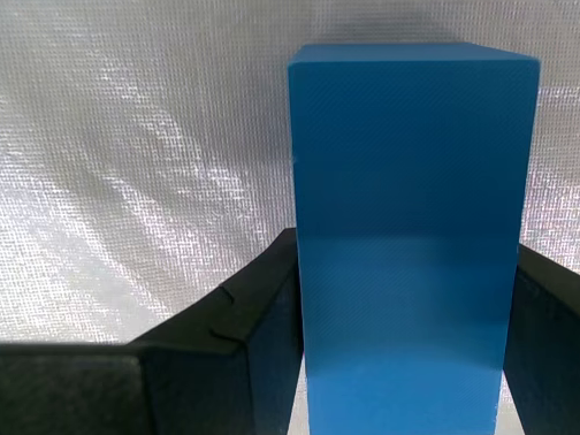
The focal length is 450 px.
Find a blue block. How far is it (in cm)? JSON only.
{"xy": [410, 241], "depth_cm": 7.8}
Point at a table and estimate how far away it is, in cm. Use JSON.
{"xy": [112, 68], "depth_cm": 10.9}
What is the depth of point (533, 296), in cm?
7.6
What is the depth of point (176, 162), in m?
0.12
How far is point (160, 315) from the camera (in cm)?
13.4
